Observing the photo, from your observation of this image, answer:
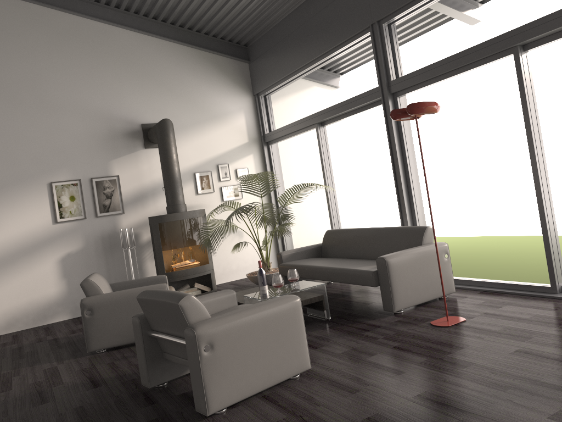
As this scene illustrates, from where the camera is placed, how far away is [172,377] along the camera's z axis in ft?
11.5

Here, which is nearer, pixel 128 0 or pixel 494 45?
pixel 494 45

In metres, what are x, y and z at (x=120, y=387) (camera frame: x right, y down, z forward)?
(-1.19, 1.44, 3.59)

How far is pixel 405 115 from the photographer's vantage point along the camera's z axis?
3980 millimetres

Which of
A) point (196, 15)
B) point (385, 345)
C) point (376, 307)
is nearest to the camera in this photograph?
point (385, 345)

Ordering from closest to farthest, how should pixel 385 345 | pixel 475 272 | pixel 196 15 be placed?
pixel 385 345, pixel 475 272, pixel 196 15

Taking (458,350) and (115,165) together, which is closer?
(458,350)

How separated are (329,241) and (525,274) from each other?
2.26 meters

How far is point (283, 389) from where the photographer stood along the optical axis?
308cm

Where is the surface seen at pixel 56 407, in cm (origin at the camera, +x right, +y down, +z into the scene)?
(-156, 150, 338)

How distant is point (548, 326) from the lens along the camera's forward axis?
3.50 m

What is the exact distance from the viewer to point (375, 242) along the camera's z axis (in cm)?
545

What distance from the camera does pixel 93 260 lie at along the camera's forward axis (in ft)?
22.9

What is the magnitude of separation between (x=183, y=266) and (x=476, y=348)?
4596 millimetres

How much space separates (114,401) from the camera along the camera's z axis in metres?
3.33

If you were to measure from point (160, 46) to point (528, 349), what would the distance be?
22.0 feet

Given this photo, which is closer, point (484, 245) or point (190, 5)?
point (190, 5)

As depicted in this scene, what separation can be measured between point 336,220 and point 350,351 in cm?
357

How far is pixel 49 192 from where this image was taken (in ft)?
22.3

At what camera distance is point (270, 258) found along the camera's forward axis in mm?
8382

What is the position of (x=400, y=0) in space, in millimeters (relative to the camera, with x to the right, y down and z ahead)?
(1294, -2072, 5274)

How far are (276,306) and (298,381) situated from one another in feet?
1.69

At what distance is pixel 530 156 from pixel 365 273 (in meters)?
1.80
